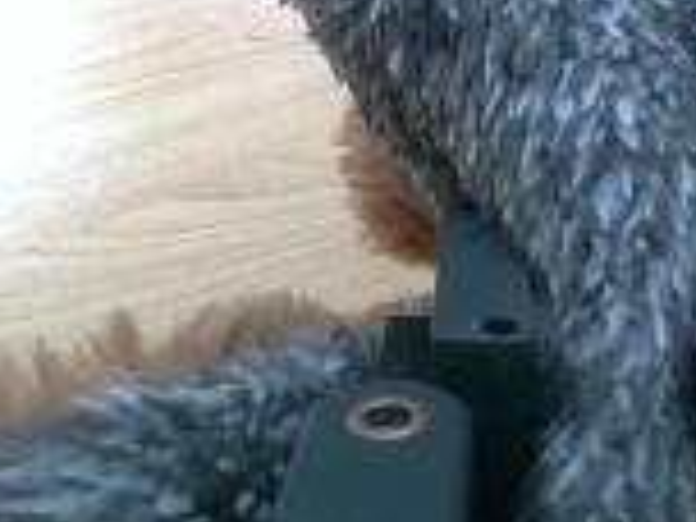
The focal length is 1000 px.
Q: So how far away from us is the grey cloth at pixel (634, 176) in this picture?
A: 8.7 cm
Q: How far is the surface at (693, 505) from me, looking through this camera?
A: 7.5 cm
Q: the camera and the surface at (533, 61) less than 7 cm apart? (Y/N)
A: N
Q: Find the distance between the surface at (153, 451) and the camera.
A: 9.4 cm
Q: From where the camera stands, is the surface at (501, 441) or the surface at (93, 244) closer?
A: the surface at (501, 441)
Q: Please report the distance between the lens and the surface at (451, 478).
A: 6.8 cm
Q: In this picture, how far from the camera is the surface at (57, 29)?
A: 29.8 cm
Q: If you stretched a string from the grey cloth at pixel (634, 176) straight to the surface at (533, 61), how long would it be?
A: 1.5 cm
